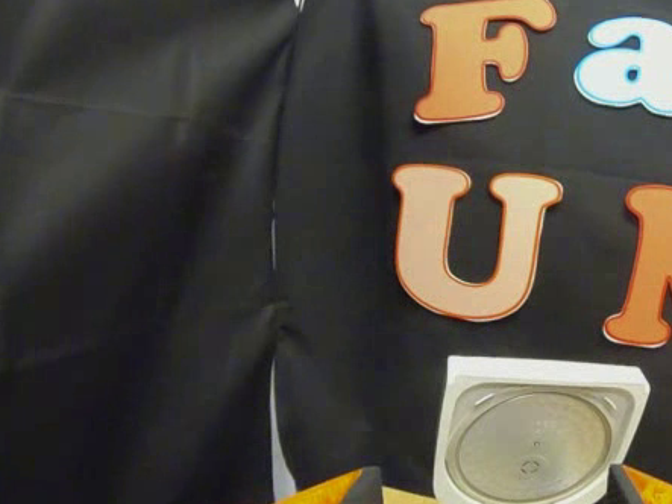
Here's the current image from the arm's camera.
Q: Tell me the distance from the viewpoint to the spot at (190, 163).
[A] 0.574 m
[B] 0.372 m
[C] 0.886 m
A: C
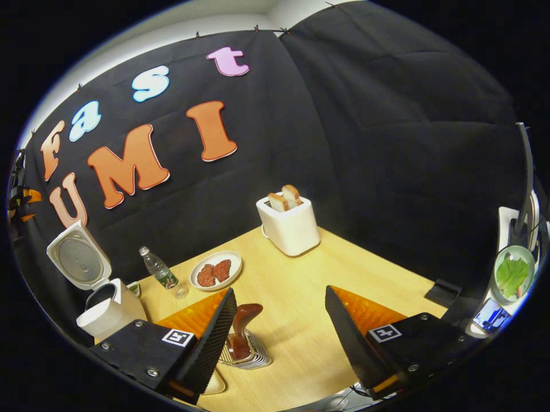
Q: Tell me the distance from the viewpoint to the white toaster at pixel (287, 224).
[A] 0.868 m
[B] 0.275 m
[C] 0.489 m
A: C
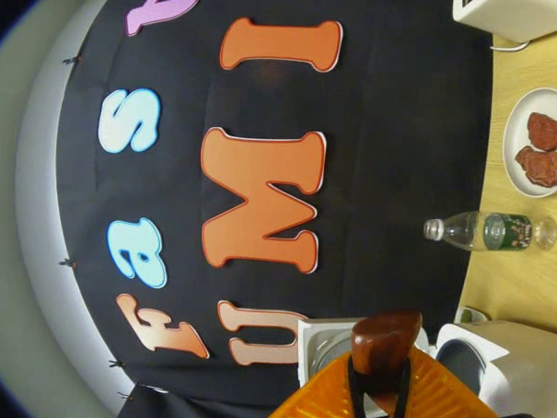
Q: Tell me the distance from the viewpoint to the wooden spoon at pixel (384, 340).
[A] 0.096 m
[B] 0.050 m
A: A
